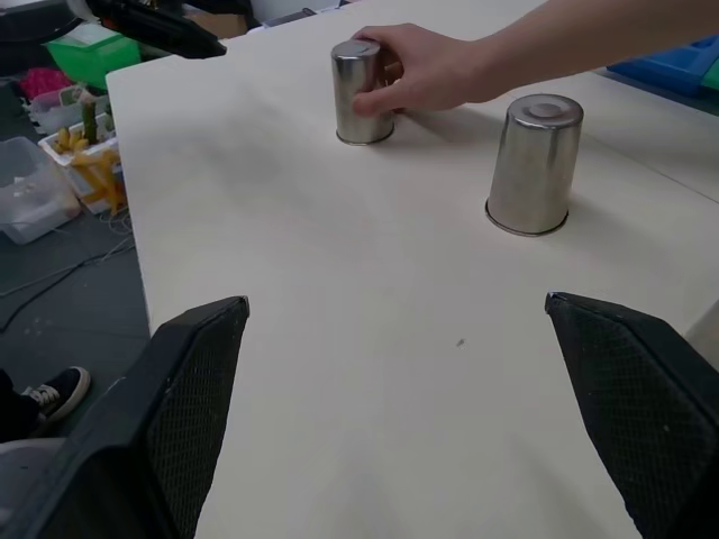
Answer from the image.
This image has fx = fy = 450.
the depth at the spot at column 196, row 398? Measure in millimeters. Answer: About 71 millimeters.
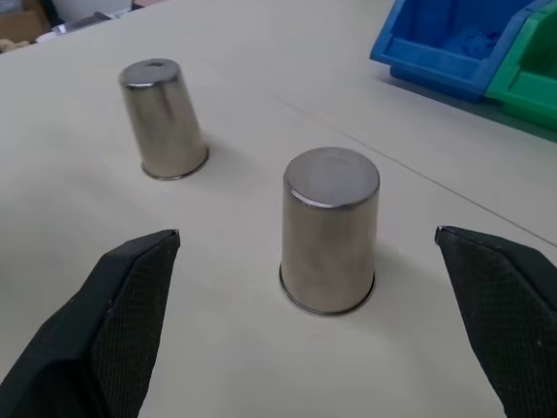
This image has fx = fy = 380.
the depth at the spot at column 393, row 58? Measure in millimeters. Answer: About 389 millimeters.
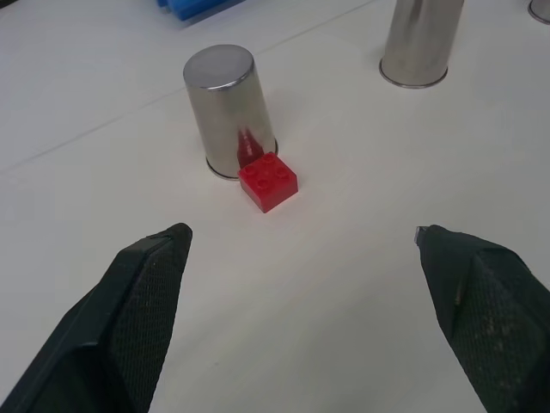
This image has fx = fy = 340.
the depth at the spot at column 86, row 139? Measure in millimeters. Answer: About 317 millimeters.
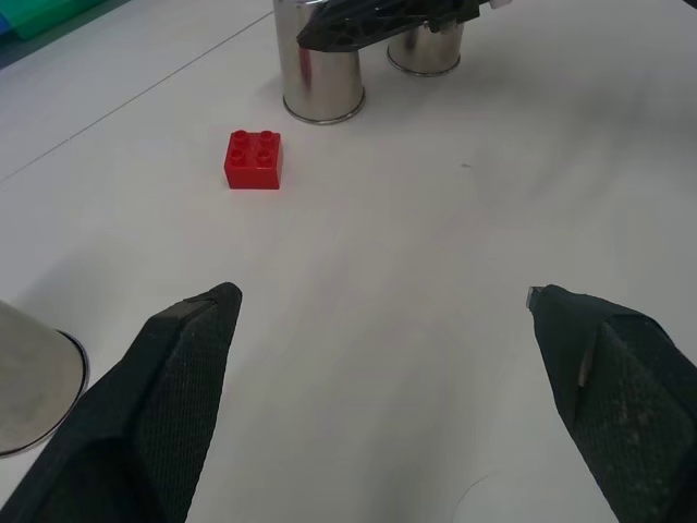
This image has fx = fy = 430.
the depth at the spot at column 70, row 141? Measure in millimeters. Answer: About 292 millimeters.
